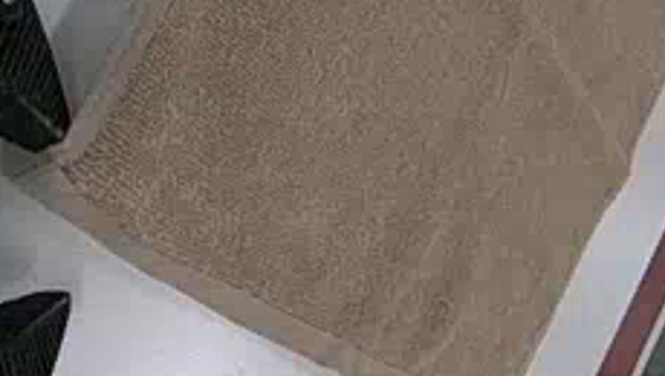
pixel x=649, y=325 z-depth ... 108.2 inches
depth at pixel x=400, y=82 ... 10.9 inches
est. distance pixel x=180, y=357 to pixel x=400, y=82 ... 5.8 inches
